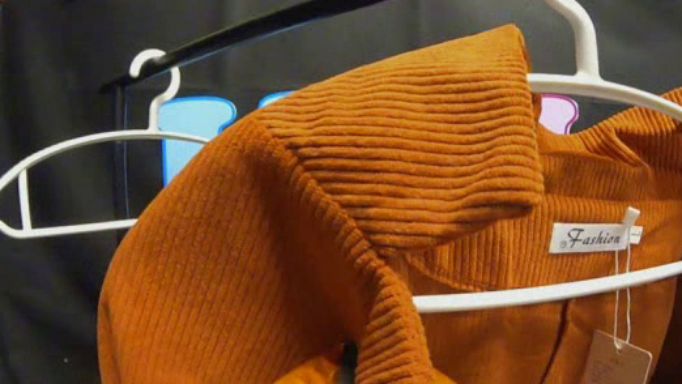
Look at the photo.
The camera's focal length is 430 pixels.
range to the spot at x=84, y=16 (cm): 69.5
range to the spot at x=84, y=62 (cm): 70.6
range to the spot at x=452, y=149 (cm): 10.0
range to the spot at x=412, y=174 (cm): 10.0
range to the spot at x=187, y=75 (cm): 69.1
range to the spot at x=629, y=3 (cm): 65.2
